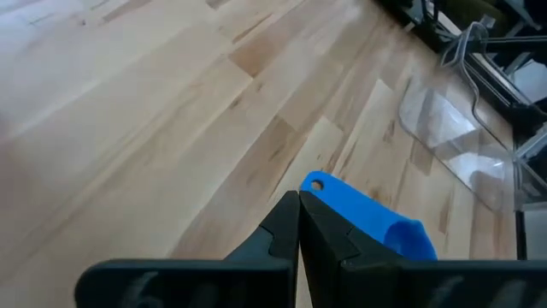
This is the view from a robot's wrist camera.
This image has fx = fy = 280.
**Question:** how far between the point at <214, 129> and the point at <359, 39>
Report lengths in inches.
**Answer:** It comes to 12.5 in.

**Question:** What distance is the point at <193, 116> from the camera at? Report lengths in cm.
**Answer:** 26.2 cm or so.

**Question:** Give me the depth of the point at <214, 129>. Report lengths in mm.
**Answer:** The camera is 267 mm from the point at <214, 129>.

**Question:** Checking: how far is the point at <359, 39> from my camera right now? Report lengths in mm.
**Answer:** 453 mm.

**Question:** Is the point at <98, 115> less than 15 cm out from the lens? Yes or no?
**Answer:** No

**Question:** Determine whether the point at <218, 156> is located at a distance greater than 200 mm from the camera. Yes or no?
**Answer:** Yes

